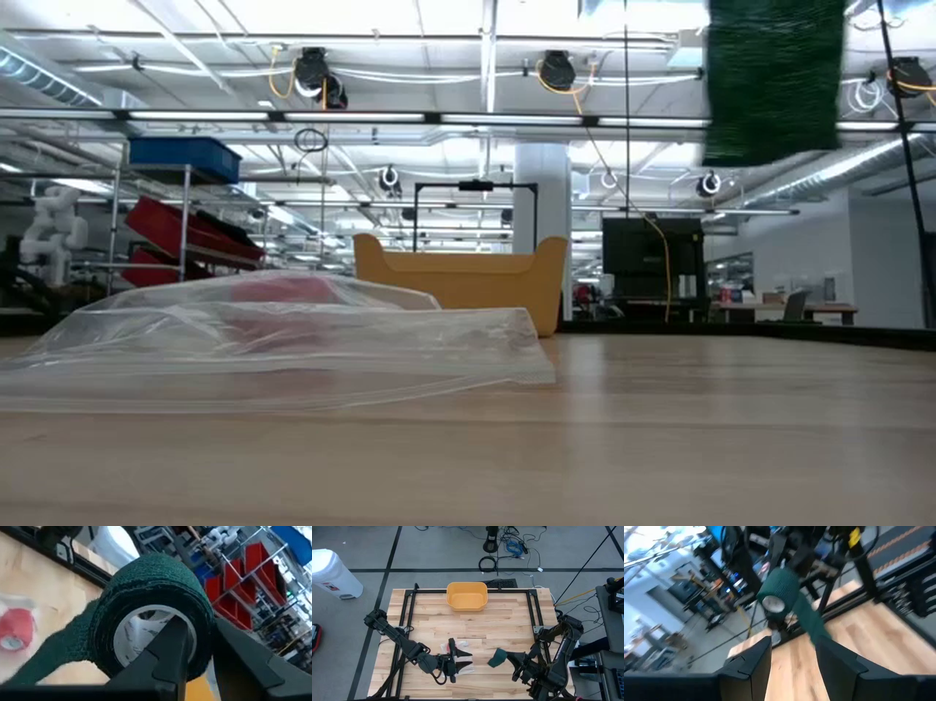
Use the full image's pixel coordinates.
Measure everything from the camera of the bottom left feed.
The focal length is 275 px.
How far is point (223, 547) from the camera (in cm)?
361.6
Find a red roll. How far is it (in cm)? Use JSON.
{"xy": [13, 629], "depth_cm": 41.1}
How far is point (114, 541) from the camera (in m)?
2.034
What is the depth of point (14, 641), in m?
0.418
